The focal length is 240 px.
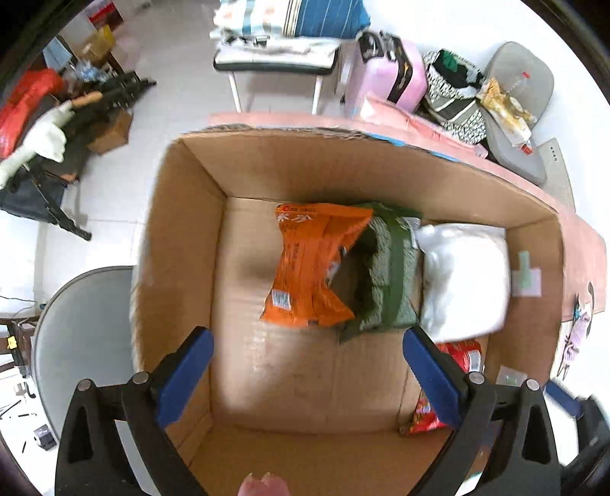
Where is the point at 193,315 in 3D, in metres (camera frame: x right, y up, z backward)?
(-0.097, -0.050, -0.180)

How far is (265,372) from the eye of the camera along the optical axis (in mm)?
206

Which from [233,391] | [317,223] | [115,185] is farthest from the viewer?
[115,185]

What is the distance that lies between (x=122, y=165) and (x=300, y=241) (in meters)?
1.361

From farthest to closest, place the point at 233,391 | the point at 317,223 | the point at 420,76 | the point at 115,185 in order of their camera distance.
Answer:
the point at 115,185, the point at 420,76, the point at 233,391, the point at 317,223

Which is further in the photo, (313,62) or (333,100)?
(333,100)

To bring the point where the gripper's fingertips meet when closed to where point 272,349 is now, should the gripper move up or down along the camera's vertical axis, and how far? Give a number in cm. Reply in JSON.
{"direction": "down", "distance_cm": 5.2}

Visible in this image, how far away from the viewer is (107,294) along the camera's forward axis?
6.76 inches

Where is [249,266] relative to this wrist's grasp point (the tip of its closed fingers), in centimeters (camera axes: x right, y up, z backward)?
(-5.3, 2.6, -8.4)

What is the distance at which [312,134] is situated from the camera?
0.423 ft

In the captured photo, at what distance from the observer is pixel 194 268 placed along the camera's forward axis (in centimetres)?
18.2

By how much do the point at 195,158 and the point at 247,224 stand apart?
0.270ft

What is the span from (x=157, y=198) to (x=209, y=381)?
0.590ft

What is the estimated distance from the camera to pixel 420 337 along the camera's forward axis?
0.299 feet

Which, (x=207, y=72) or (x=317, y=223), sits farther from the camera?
(x=207, y=72)

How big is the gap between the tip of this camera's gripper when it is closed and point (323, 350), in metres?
0.097

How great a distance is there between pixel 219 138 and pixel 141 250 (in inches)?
3.46

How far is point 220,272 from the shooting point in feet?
0.699

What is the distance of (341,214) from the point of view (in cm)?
17.0

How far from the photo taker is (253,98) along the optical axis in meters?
0.958

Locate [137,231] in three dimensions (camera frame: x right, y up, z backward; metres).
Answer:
(-0.812, 0.127, -0.901)

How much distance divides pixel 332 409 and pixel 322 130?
0.244 metres

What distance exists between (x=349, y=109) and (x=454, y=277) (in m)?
0.830

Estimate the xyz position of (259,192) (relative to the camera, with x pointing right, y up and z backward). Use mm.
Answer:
(-44, 60, -206)

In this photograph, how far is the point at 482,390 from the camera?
5.2 cm

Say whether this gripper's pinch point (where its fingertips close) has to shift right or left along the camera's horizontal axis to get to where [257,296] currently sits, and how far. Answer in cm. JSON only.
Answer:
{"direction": "left", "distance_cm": 4.6}

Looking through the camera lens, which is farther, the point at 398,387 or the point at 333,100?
the point at 333,100
